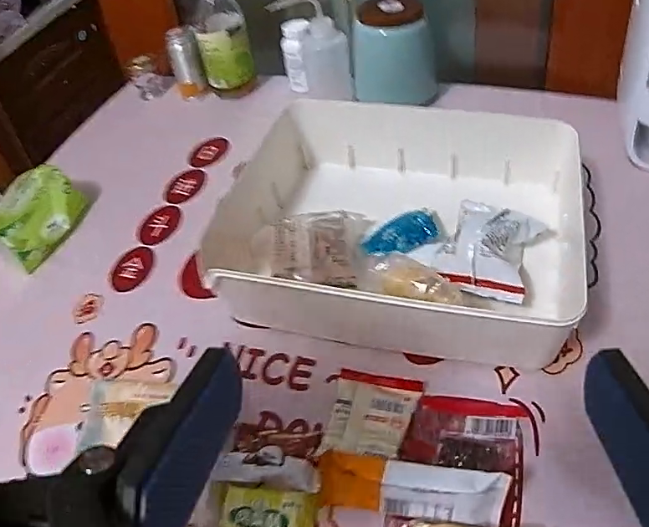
> Ranking point (x=396, y=226) and the white bin near (x=277, y=299) by distance from the camera, which comes out farther?
Point (x=396, y=226).
> Estimate how far from the lens point (x=340, y=452) is. Answer in mm. A rough figure will do.
About 343 millimeters.
> how much farther is point (x=200, y=345) compared to point (x=536, y=517)
Answer in mm. A rough figure will do.
About 152 millimeters.
> please estimate depth for point (x=315, y=477)
Answer in mm. A rough figure will do.
About 361 millimeters.
